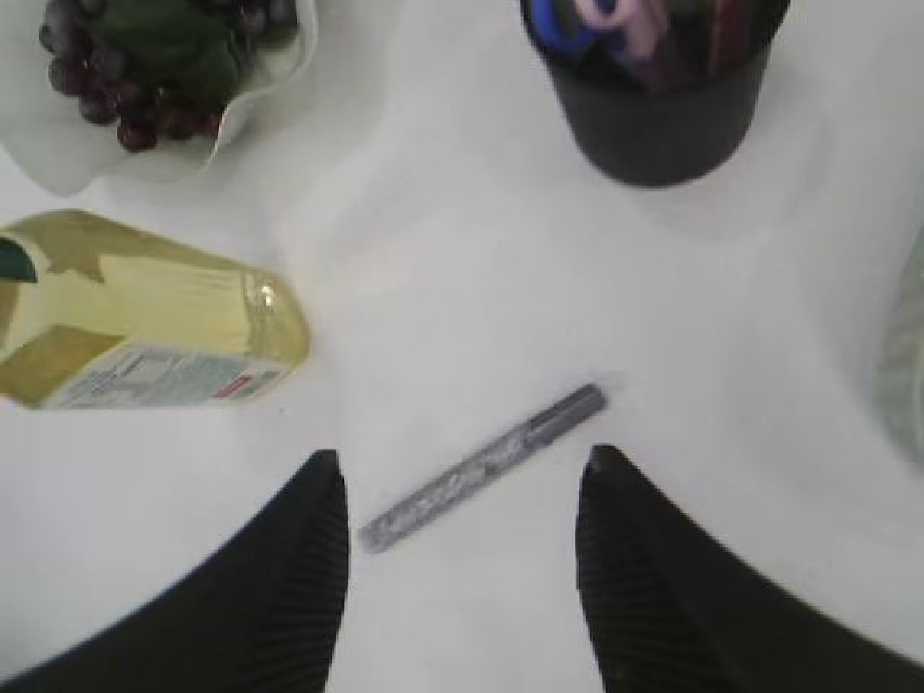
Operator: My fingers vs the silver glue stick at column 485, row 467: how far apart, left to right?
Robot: 0.6 in to the right
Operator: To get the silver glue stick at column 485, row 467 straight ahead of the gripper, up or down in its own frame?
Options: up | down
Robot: down
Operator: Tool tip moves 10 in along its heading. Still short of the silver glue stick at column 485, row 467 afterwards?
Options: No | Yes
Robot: No
